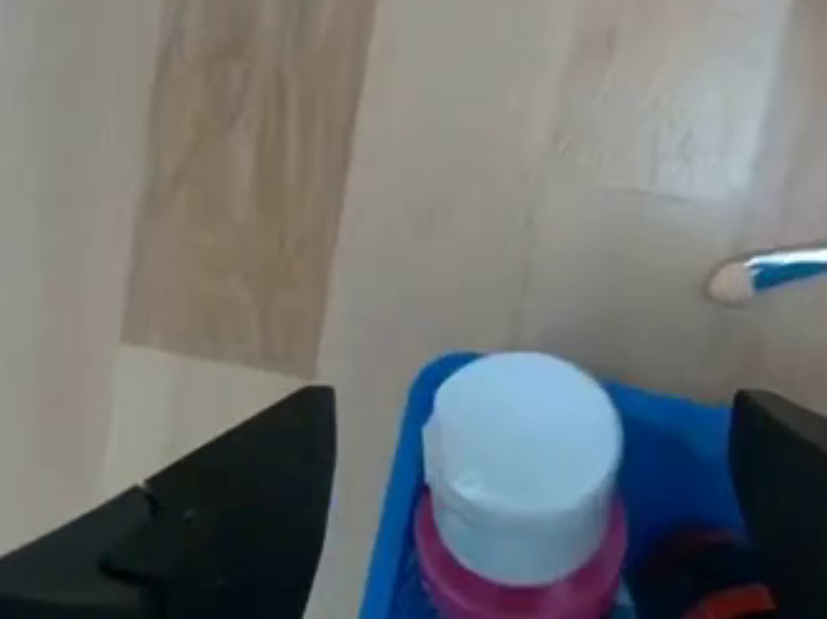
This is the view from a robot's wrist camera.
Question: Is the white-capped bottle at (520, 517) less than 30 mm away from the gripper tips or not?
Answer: yes

